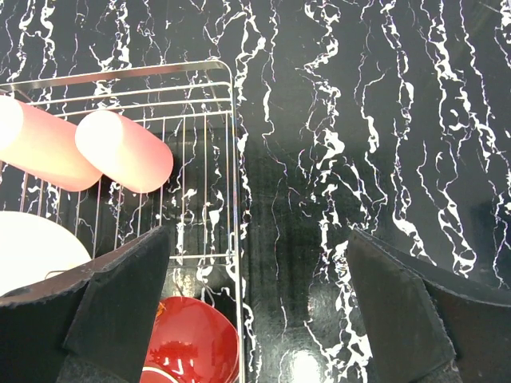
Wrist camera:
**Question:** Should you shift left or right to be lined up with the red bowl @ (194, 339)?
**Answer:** left

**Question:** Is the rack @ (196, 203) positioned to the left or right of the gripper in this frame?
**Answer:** left

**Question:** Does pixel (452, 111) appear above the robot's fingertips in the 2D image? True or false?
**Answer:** true

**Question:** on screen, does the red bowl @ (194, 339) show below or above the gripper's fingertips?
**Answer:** below

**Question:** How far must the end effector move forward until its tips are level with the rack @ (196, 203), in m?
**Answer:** 0.185 m

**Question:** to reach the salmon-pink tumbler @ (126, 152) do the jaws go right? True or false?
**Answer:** false

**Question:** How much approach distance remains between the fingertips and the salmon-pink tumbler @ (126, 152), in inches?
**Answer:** 6.5 in

